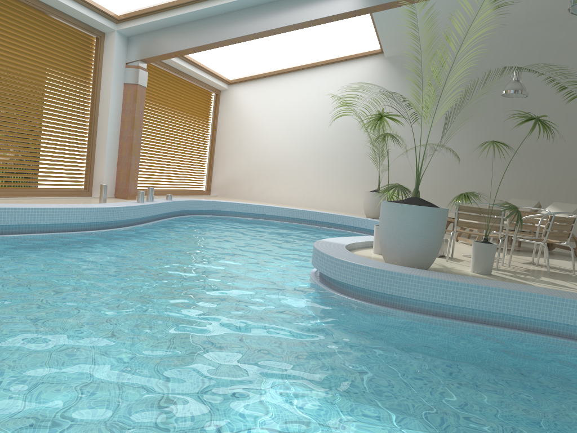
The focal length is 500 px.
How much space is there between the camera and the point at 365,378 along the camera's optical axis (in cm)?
271

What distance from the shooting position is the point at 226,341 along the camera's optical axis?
304 centimetres

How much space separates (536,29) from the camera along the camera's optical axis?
1206 cm

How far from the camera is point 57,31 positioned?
27.5 ft

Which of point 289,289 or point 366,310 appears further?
point 289,289

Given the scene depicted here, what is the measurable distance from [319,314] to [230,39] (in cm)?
652

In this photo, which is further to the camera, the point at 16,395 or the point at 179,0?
the point at 179,0

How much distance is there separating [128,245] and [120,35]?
5.02 meters

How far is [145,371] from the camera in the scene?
247 centimetres

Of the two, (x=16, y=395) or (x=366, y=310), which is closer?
(x=16, y=395)

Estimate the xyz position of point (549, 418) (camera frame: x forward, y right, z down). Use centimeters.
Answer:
(246, 128, 99)

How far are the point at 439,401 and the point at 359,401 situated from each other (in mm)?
435

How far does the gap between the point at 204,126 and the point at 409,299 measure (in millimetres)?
10900

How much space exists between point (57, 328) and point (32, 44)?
6.63 m

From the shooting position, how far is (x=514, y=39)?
40.0 ft

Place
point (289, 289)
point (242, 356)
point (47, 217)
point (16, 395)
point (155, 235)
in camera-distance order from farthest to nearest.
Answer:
point (155, 235), point (47, 217), point (289, 289), point (242, 356), point (16, 395)

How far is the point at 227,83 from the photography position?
1398 cm

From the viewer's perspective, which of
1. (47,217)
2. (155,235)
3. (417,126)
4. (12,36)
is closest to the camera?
(47,217)

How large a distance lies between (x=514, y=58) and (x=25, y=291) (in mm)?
12186

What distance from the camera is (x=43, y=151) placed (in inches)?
331

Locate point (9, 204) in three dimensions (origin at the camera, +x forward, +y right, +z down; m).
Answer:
(5.98, -3.33, -0.14)

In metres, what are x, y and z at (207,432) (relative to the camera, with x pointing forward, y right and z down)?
(1.96, -0.32, 0.85)

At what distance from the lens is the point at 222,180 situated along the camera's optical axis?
14392mm
